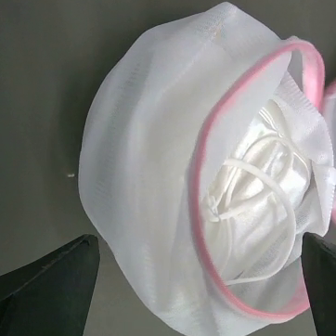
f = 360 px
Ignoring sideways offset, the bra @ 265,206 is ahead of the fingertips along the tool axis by 6.4 centimetres.
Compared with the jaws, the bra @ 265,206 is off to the right.
